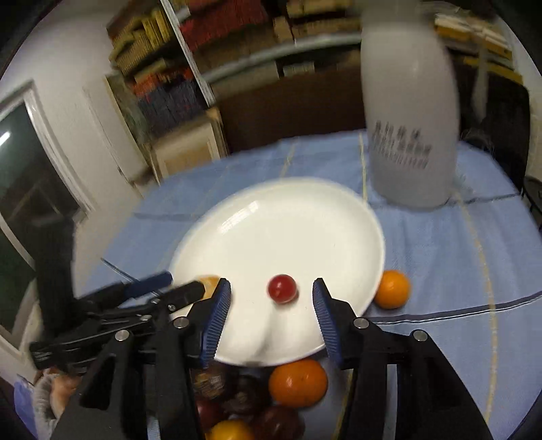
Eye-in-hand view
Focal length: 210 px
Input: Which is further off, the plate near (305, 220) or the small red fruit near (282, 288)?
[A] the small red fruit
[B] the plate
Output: B
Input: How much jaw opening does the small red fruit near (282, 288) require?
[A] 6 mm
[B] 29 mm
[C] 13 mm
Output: B
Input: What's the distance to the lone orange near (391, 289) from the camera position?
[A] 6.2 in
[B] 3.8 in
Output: A
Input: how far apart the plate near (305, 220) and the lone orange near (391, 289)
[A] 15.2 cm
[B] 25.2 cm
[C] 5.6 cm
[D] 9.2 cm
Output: A
